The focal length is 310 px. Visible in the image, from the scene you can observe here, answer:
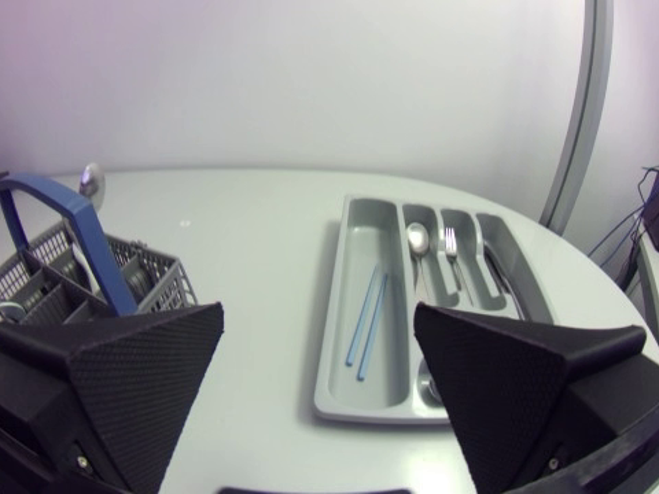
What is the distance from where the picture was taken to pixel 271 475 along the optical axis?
0.208 meters

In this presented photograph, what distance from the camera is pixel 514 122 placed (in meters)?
0.686

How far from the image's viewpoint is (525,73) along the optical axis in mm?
601

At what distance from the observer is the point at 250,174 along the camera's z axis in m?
0.708

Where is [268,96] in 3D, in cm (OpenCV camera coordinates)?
(-14.0, -34.6, 65.2)

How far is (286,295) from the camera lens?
0.394 m

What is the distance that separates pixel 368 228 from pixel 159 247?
1.156 feet

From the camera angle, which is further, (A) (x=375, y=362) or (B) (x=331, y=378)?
(A) (x=375, y=362)

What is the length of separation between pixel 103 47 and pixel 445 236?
0.914 metres

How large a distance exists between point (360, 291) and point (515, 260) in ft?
0.824

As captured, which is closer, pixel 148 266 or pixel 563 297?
pixel 148 266

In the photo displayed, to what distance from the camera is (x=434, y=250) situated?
45.5 cm

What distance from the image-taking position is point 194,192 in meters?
0.620

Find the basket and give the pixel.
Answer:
(76, 275)

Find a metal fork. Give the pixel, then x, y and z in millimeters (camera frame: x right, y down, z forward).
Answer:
[451, 247], at (193, 2, 470)

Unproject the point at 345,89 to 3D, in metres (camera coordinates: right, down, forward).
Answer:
(0.038, -0.358, 0.650)

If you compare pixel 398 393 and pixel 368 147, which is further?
pixel 368 147

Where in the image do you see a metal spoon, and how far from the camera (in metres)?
(418, 240), 0.485 metres

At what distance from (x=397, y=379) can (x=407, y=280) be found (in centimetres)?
11.5

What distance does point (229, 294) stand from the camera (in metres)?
0.388
